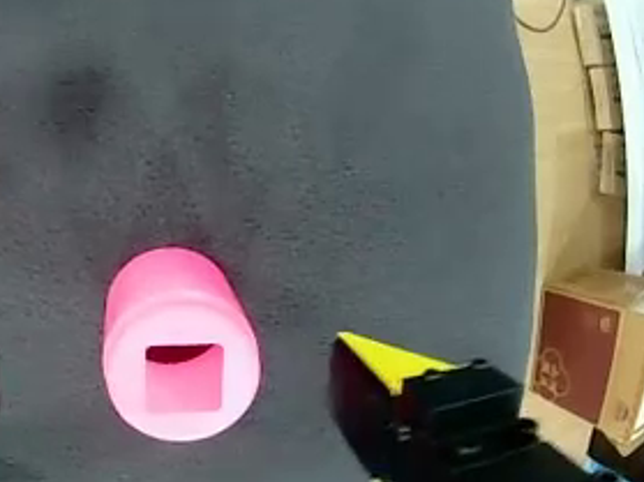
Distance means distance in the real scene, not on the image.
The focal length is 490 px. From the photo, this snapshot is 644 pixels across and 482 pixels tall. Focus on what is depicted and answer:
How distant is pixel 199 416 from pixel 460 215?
0.397 feet

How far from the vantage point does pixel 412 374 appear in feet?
0.312

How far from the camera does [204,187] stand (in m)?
0.147

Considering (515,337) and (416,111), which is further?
(515,337)

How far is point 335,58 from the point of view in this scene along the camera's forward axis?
0.507ft

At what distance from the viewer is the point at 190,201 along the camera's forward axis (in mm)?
146

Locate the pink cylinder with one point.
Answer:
[178,344]

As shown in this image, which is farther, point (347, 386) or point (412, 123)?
point (412, 123)

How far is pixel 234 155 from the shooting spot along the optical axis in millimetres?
148

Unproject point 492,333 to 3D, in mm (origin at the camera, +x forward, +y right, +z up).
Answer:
(197, 74, -40)

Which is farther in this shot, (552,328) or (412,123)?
(552,328)

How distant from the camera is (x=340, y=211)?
163 millimetres

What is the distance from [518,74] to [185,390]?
0.169 m

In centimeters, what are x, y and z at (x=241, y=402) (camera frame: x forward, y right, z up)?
(10.3, -1.6, -3.6)

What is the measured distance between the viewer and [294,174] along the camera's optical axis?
0.156m

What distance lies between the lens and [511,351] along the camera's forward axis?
20.3 cm

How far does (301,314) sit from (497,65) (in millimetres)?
121

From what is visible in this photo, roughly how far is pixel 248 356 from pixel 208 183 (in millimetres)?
65
